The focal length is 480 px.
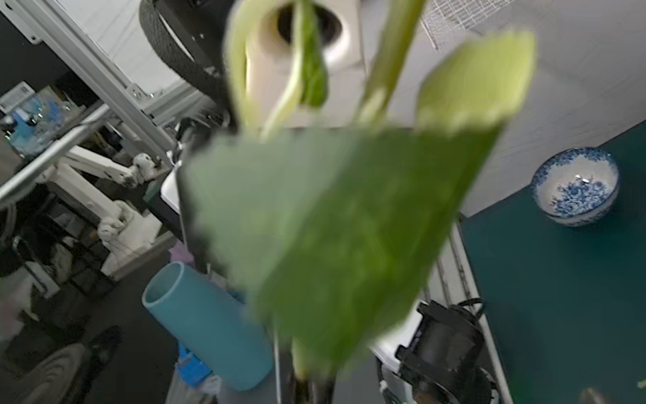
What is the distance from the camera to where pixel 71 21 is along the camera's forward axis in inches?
25.88

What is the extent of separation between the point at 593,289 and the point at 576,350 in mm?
79

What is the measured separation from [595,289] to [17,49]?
2.890ft

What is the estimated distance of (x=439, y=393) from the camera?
1.520 ft

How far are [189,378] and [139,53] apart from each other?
523 mm

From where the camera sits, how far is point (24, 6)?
0.635 meters

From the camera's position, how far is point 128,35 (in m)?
0.669

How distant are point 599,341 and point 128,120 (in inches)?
26.68

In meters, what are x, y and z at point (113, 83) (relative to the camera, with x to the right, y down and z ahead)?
(-0.284, -0.157, 0.696)

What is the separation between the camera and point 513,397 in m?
0.543

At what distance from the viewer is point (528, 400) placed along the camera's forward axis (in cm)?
52.9

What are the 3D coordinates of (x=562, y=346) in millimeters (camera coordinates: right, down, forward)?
(285, 157, 543)

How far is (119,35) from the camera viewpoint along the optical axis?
0.669 meters

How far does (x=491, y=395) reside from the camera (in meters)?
0.531

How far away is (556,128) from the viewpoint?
710mm

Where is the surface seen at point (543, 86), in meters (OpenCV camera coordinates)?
(0.338, -0.164, 0.675)
